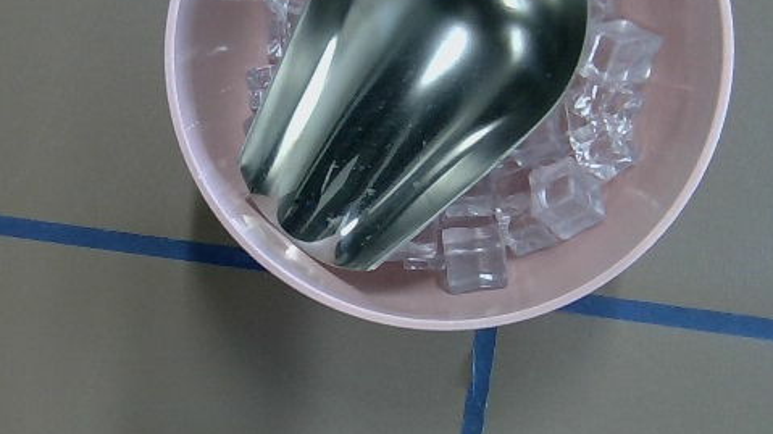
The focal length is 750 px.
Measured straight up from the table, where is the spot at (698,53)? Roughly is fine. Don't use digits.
eight centimetres

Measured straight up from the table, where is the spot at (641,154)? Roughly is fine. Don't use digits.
five centimetres

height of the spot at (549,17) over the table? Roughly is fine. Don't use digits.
nine centimetres

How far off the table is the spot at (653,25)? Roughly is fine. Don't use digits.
six centimetres

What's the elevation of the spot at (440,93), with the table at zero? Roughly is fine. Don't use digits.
eight centimetres

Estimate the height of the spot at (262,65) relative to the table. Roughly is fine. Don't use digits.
three centimetres

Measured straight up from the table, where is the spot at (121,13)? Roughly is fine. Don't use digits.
zero centimetres

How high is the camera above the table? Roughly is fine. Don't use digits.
thirty-six centimetres

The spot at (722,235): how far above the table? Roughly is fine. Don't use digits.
zero centimetres

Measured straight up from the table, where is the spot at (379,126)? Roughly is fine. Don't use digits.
seven centimetres

